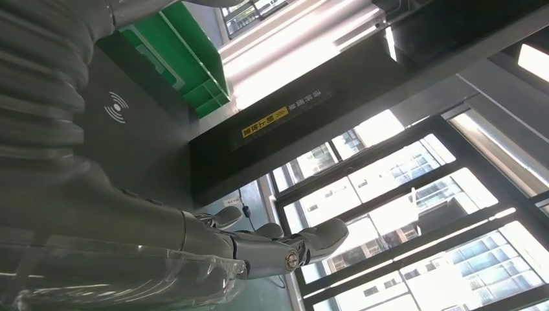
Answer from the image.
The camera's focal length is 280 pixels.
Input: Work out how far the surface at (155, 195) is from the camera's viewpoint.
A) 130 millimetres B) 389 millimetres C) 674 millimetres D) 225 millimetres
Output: B
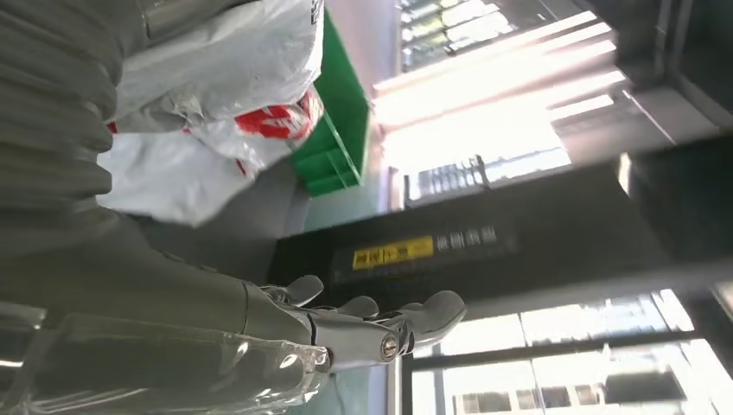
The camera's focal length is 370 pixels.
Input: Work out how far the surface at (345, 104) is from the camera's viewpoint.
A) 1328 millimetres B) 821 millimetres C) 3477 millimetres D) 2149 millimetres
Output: B
